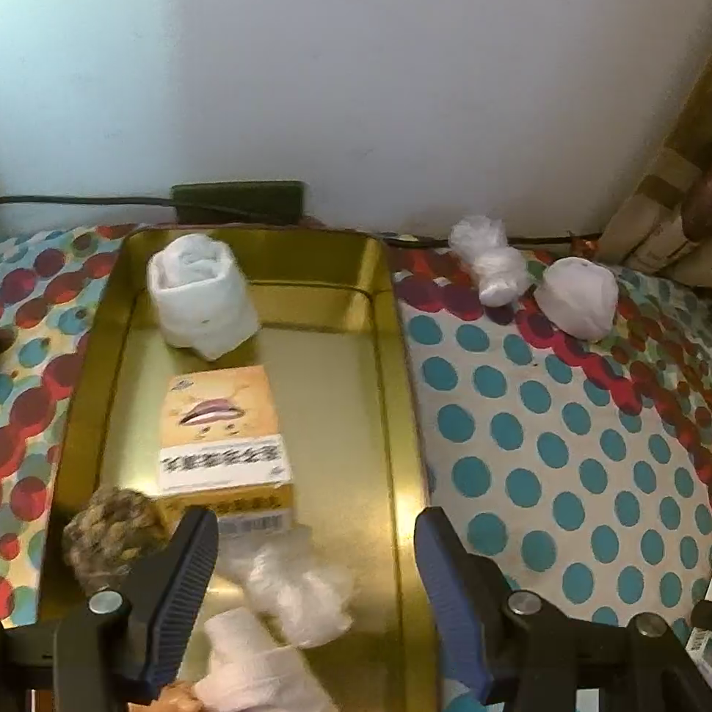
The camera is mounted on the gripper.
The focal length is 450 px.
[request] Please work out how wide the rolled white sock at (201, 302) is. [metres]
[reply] approximately 0.050 metres
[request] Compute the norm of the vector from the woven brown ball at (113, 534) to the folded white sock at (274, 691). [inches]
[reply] approximately 3.3 inches
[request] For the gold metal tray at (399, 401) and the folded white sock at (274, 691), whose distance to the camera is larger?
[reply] the gold metal tray
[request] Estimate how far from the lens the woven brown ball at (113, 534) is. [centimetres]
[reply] approximately 15.1 centimetres
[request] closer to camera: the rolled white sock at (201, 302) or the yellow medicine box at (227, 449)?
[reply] the yellow medicine box
